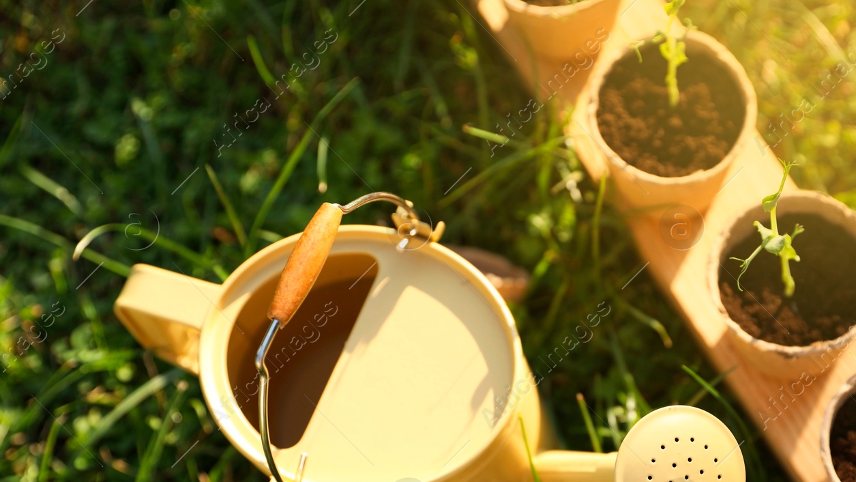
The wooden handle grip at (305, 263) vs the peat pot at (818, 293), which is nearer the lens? The wooden handle grip
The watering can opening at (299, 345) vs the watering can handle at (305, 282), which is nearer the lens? The watering can handle
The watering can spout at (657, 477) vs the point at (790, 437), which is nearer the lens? The watering can spout at (657, 477)
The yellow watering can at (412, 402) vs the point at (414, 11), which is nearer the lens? The yellow watering can at (412, 402)
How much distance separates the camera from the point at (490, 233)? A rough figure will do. 70 centimetres
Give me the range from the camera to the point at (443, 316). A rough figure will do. 52 centimetres
